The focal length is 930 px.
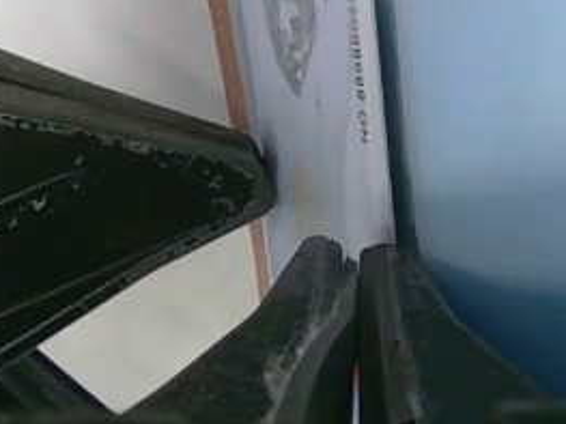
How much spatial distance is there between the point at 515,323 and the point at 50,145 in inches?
3.70

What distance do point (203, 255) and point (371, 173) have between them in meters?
0.12

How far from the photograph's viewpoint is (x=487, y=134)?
117 mm

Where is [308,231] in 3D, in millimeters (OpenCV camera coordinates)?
(5, 3, 175)

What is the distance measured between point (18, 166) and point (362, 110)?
0.224 ft

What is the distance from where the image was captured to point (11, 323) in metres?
0.18

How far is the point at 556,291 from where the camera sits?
11.2 cm

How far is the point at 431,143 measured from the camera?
0.13 metres

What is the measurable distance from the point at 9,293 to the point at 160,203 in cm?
3.3

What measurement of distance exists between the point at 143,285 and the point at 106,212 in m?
0.11

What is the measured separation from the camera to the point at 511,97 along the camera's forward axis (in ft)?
0.37

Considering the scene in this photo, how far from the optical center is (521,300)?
117 millimetres

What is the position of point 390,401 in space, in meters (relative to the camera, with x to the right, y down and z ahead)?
(0.010, 0.017, 0.083)

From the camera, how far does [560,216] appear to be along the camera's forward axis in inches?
4.30

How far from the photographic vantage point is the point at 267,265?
0.21m

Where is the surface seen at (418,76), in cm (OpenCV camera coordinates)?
(1.9, -1.9, 12.7)

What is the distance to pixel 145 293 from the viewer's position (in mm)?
287
